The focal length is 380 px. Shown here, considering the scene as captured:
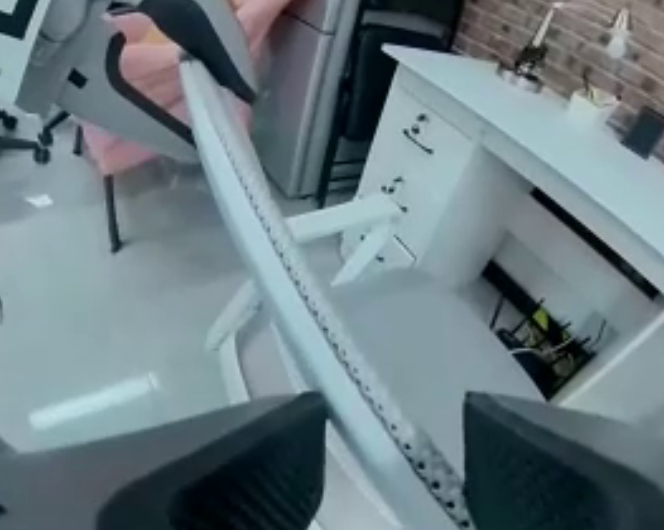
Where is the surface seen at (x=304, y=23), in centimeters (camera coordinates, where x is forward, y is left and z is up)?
(106.1, 10.6, 74.6)

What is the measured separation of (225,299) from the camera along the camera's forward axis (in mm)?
1151

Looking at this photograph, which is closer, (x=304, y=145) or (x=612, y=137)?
(x=612, y=137)

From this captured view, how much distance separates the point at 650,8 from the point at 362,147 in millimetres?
1049

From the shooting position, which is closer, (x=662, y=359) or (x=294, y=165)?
(x=662, y=359)

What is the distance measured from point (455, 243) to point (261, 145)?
0.89m

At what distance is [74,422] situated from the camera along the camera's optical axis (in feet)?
2.69

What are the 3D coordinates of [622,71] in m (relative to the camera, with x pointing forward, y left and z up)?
(0.827, -0.836, 0.547)

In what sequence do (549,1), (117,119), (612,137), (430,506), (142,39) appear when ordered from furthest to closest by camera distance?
(142,39) → (549,1) → (612,137) → (117,119) → (430,506)

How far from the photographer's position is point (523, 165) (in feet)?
2.22

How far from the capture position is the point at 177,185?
144.0cm

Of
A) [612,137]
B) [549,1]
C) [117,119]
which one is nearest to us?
[117,119]

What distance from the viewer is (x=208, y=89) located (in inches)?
7.52

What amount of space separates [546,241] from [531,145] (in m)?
0.58

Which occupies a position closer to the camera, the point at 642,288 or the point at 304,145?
the point at 642,288

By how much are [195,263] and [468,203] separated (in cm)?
84.6

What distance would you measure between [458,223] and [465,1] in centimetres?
92.3

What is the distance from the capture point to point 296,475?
0.335 ft

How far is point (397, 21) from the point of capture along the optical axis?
105.3 centimetres

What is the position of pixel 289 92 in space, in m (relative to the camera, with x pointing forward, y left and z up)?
(1.236, 0.159, 0.587)

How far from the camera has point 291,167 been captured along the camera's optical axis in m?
1.38

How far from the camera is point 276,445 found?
0.303ft

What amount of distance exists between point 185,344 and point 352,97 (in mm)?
892
